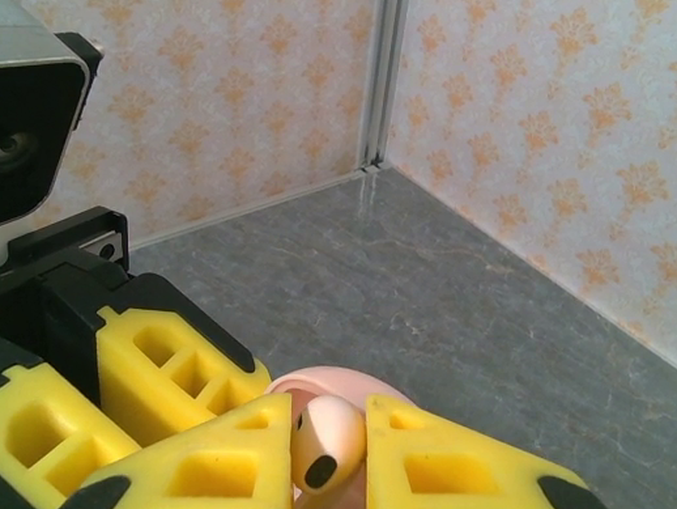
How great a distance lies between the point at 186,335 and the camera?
0.421 ft

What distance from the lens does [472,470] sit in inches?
2.82

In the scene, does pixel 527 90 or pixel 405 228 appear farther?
pixel 405 228

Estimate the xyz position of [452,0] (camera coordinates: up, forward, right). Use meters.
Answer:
(0.354, 0.694, 0.160)

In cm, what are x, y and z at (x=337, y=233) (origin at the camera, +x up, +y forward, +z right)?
(3.0, 71.8, -0.1)

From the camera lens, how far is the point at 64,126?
99 mm

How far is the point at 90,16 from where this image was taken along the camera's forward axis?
55.1 centimetres

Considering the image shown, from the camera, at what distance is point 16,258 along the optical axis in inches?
5.34

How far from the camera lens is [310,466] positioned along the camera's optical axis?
0.082 meters

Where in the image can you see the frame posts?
(391, 37)

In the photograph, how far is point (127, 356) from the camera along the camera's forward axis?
118mm

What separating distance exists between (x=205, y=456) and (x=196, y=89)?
678 mm

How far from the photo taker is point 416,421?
81 millimetres

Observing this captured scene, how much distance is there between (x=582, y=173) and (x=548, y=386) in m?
0.263

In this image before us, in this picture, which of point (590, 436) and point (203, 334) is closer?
point (203, 334)

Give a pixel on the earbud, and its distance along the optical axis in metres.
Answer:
[324, 433], 0.083 metres

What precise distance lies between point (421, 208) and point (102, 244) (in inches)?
26.14

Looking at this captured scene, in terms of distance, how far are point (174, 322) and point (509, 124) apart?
2.130 ft

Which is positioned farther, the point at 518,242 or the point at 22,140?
the point at 518,242
